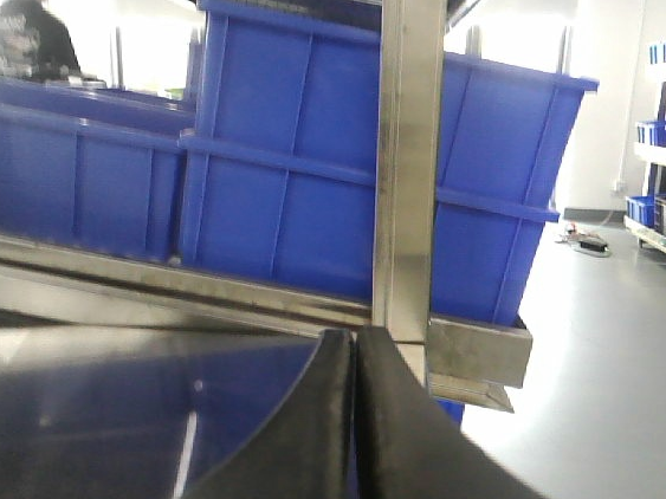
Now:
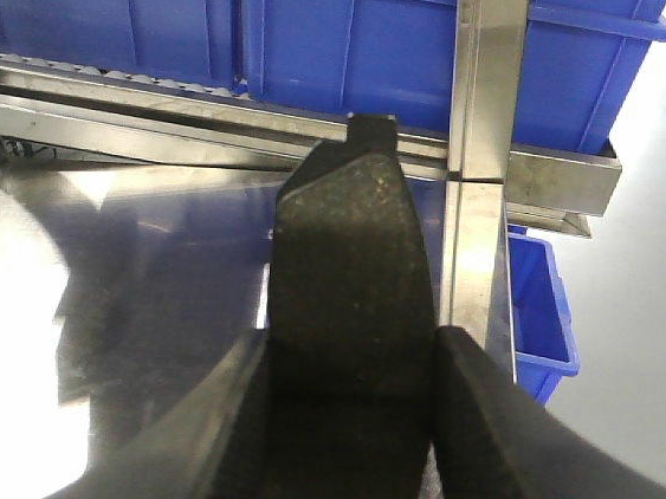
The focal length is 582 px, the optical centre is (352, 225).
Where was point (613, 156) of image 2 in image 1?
[524, 328]
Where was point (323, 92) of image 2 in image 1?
[254, 262]
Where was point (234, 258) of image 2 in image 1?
[146, 404]
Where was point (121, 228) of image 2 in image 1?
[24, 377]
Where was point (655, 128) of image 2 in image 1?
[571, 350]
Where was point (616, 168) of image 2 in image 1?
[528, 338]
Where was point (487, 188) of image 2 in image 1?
[410, 349]
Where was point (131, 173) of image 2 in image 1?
[47, 332]
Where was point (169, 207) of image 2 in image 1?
[82, 359]
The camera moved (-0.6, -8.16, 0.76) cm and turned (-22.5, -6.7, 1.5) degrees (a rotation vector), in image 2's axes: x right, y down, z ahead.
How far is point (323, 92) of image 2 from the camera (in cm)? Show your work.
Same point in image 1: (254, 262)
Lens distortion: small
Without the rotation = (254, 262) rotated by (22.5, 6.7, -1.5) degrees = (318, 29)
Shift in y = 29 - 92 = -63 px
Pixels from centre = 29 - 225 = -196 px
Depth = (focal length × move down - pixels from centre × move ahead) / shift = (582 × (-8.16) - (-196) × 0.76) / (-63) = (-4749.12 - (-148.96)) / (-63) = -4600.16 / (-63) = 73.0 cm
